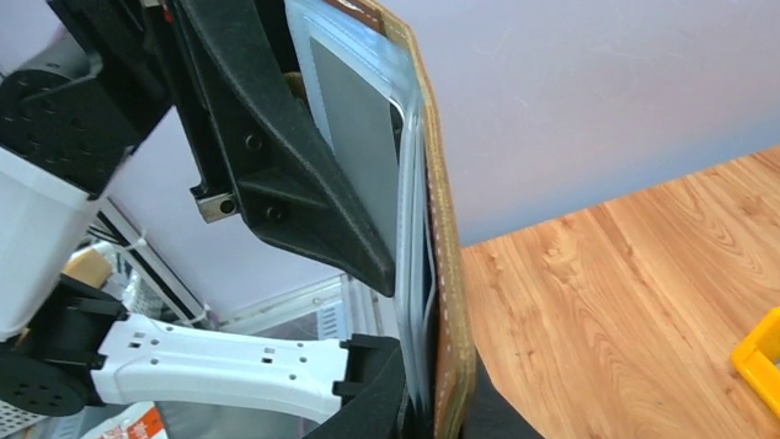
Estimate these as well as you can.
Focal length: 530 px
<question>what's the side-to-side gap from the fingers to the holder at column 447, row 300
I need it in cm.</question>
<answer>Right by 0.4 centimeters.</answer>
